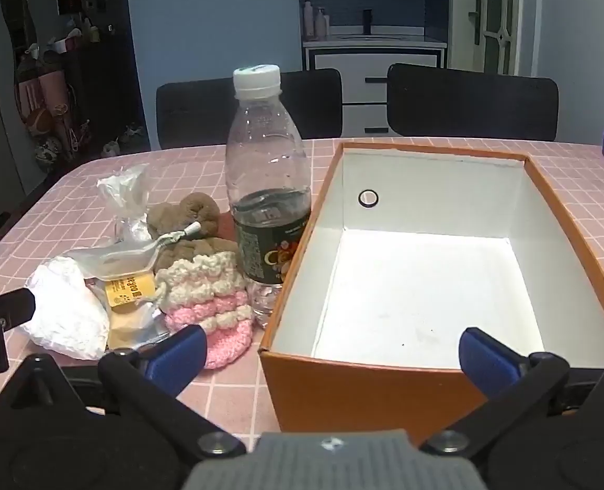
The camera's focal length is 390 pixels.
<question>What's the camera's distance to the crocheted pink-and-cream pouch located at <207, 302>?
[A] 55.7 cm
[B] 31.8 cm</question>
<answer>B</answer>
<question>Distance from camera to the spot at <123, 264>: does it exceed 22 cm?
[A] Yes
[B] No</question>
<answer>A</answer>
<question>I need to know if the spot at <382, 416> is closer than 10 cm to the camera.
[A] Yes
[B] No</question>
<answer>B</answer>
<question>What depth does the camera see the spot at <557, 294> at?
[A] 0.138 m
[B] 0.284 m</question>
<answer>B</answer>
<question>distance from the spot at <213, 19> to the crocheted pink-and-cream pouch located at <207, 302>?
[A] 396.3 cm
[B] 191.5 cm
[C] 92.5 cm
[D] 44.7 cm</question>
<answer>B</answer>
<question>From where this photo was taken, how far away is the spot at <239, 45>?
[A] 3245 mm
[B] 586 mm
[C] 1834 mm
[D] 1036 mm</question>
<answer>C</answer>
